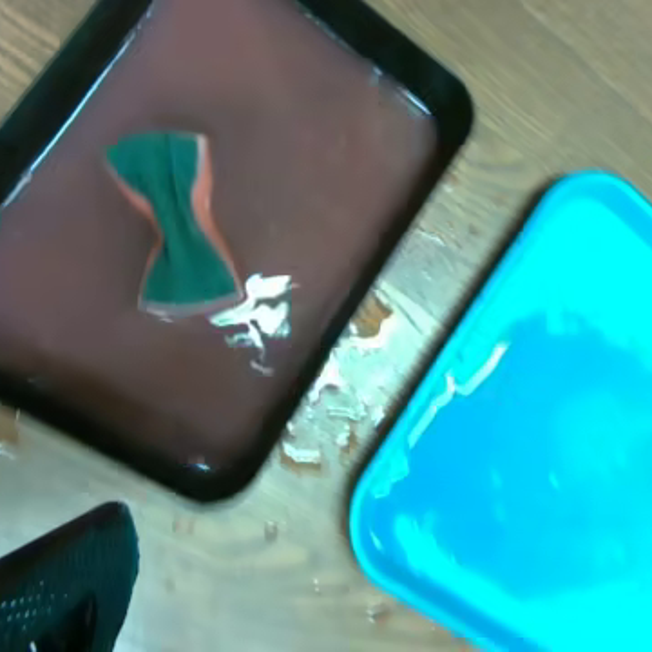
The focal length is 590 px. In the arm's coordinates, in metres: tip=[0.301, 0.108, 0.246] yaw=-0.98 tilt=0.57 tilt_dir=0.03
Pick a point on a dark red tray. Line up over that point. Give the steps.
Dark red tray: at (337, 165)
Going straight down, the gripper lands at: (261, 392)
Offset right in the picture ≈ 0.042 m
Offset up in the picture ≈ 0.132 m
Picture right, in the arm's axes = (cos(yaw), sin(yaw)) = (cos(-0.98), sin(-0.98)) = (0.557, -0.830)
Picture up, in the arm's axes = (-sin(yaw), cos(yaw)) = (0.830, 0.557)
Move = offset right × picture right + offset up × picture up = 0.042 × (0.557, -0.830) + 0.132 × (0.830, 0.557) = (0.133, 0.039) m
Target = tip + move = (0.301, 0.108) + (0.133, 0.039) = (0.434, 0.147) m
Distance to move = √(0.133² + 0.039²) = 0.139 m
Lined up to begin with (within 0.02 m)? 0.139 ≥ 0.02, so no
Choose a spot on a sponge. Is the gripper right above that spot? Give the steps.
Sponge: at (174, 218)
Going straight down, the gripper lands at: (261, 392)
Offset right in the picture ≈ -0.047 m
Offset up in the picture ≈ 0.090 m
Picture right, in the arm's axes = (cos(yaw), sin(yaw)) = (cos(-0.98), sin(-0.98)) = (0.557, -0.830)
Picture up, in the arm's axes = (-sin(yaw), cos(yaw)) = (0.830, 0.557)
Move = offset right × picture right + offset up × picture up = -0.047 × (0.557, -0.830) + 0.090 × (0.830, 0.557) = (0.049, 0.089) m
Target = tip + move = (0.301, 0.108) + (0.049, 0.089) = (0.350, 0.197) m
Distance to move = √(0.049² + 0.089²) = 0.102 m
Lined up (within 0.02 m)? 0.102 ≥ 0.02, so no
